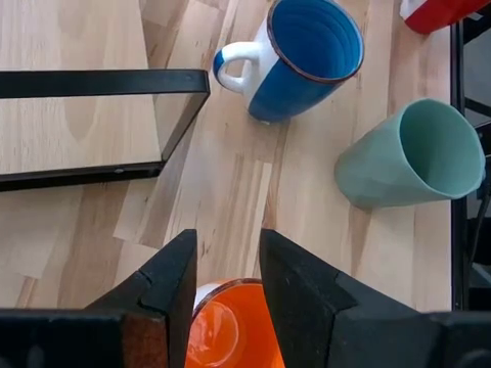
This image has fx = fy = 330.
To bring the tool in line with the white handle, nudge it right.
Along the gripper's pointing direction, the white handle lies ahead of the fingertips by 198 millimeters.
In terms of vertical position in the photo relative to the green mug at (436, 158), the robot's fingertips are further down.
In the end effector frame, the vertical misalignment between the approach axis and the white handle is 68 millimeters up.
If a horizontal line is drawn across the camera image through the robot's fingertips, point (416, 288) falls below it.
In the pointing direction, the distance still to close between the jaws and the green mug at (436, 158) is 214 millimeters.
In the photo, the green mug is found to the right of the gripper.
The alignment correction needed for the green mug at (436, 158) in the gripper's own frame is 216 millimeters right and 28 millimeters down.
